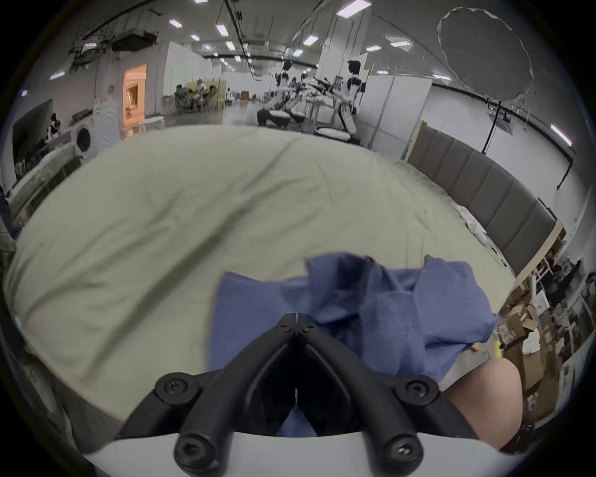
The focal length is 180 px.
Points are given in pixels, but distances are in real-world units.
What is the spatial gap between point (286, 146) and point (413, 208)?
47.7 cm

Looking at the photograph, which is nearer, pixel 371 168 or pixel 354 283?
pixel 354 283

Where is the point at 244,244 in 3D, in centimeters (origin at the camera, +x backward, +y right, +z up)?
(-20.8, -6.6, -0.6)

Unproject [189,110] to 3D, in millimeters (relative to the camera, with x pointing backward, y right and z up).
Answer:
(-4372, -3895, 4626)

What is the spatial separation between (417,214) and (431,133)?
999mm

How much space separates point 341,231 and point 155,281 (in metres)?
0.257

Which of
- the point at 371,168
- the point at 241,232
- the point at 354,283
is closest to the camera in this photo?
the point at 354,283

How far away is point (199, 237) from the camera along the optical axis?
198 mm

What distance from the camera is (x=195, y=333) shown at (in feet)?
0.394

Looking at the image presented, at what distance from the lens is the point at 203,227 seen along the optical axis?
211mm

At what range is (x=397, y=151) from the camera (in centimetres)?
245.3

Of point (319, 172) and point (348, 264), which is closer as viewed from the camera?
point (348, 264)

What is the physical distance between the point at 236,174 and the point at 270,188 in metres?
0.091

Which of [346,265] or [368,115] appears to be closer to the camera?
[346,265]

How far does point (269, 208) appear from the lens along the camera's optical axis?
27.4 centimetres

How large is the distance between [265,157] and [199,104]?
700.7cm

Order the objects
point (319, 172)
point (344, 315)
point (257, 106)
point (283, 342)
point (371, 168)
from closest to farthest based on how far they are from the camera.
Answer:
point (283, 342)
point (344, 315)
point (319, 172)
point (371, 168)
point (257, 106)

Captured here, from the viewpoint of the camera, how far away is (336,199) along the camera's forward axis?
347 millimetres

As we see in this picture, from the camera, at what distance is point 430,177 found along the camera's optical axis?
0.920m

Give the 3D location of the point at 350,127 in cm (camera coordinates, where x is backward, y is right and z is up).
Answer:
(-231.0, 81.1, 174.1)

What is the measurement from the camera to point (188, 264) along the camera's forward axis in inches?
6.58

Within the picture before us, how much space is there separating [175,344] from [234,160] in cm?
42.0

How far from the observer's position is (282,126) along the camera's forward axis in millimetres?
3247
